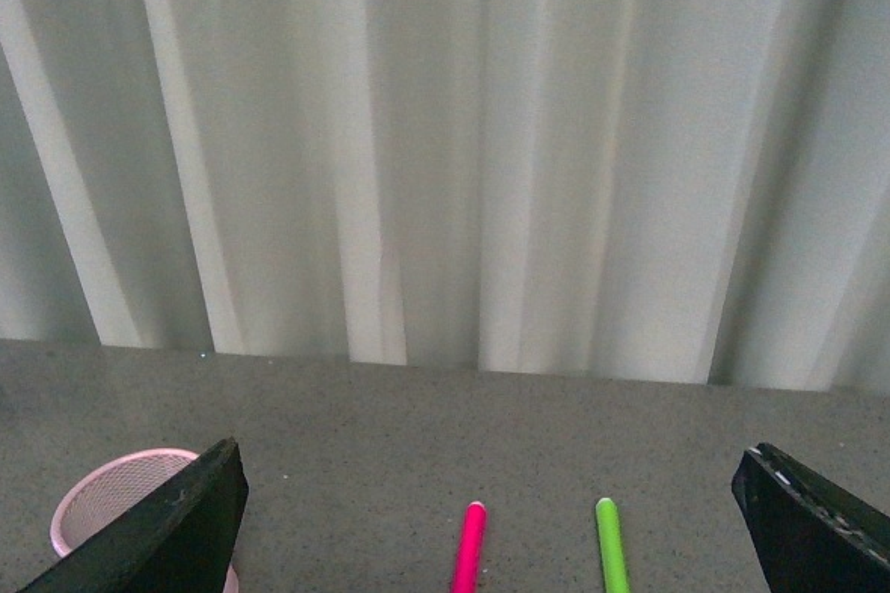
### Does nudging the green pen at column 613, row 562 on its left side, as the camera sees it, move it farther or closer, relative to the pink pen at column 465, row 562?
farther

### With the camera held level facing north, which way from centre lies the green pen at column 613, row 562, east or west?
east

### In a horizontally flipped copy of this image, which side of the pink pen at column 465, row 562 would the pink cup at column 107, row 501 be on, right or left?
right

